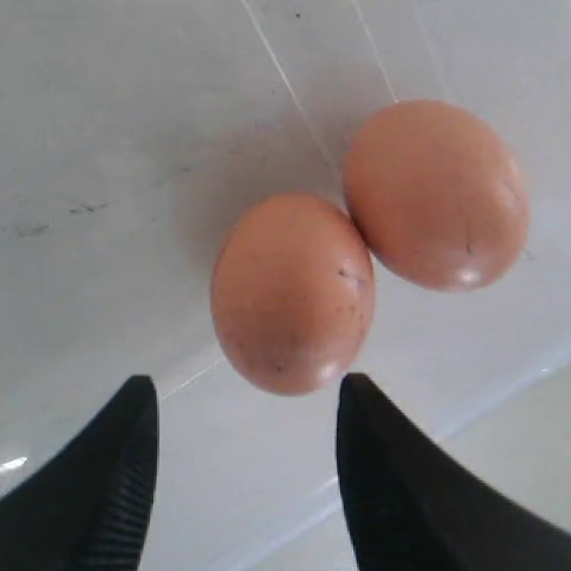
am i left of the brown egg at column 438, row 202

yes

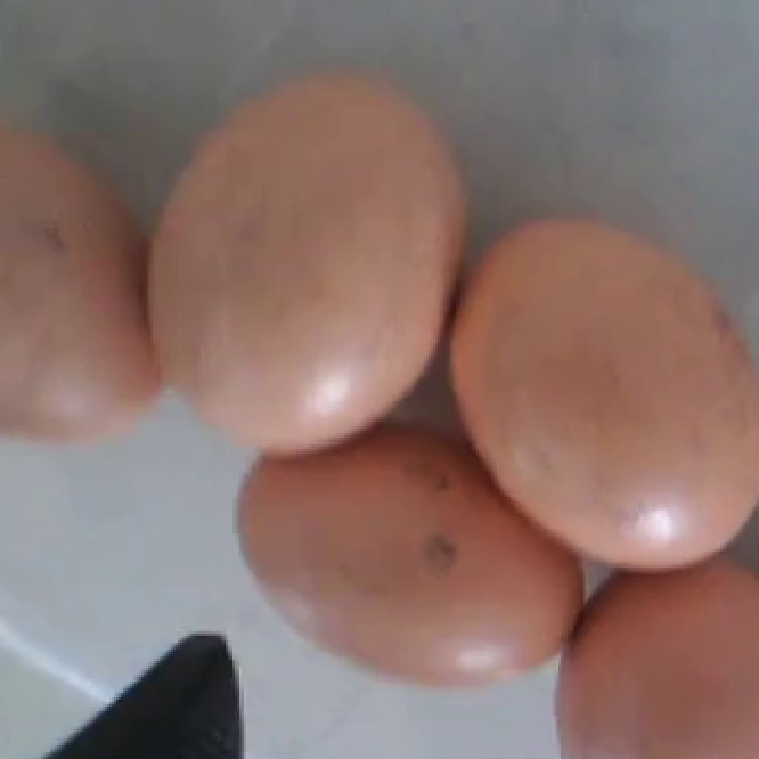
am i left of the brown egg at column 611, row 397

yes

